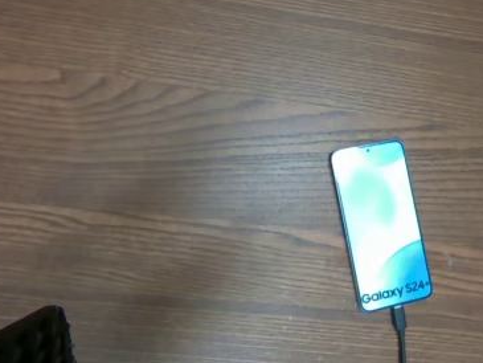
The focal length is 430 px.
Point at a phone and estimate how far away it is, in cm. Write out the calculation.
Location: (391, 272)
Edge pixels: (365, 145), (397, 305)
Apparent size = √((397 - 365)² + (305 - 145)²) = 163 px
Real size ≈ 15.7 cm
Distance from the camera = focal length × real size / apparent size = 430 × 15.7 / 163 = 41.4 cm
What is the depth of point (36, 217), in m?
0.375
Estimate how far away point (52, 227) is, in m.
0.376
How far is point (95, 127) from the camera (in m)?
0.387
